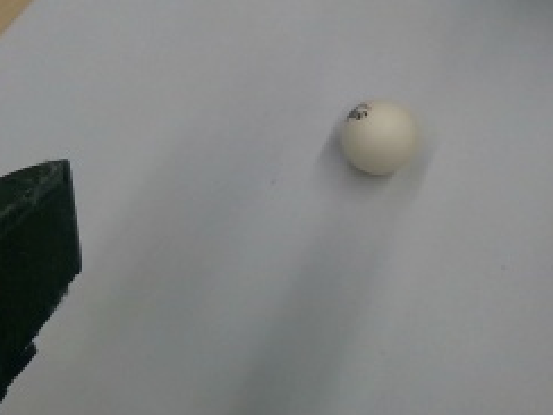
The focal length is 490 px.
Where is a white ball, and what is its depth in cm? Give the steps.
Position in the image: (379, 132)
Edges: (341, 137), (418, 137)
Size in the image = 418 - 341 = 77 px
Actual size: about 3.9 cm
Distance from the camera = focal length * actual size / size in the image = 490 * 3.9 / 77 = 24.8 cm
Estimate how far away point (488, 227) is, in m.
0.250
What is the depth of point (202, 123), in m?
0.304
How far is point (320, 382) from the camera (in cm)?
22.3
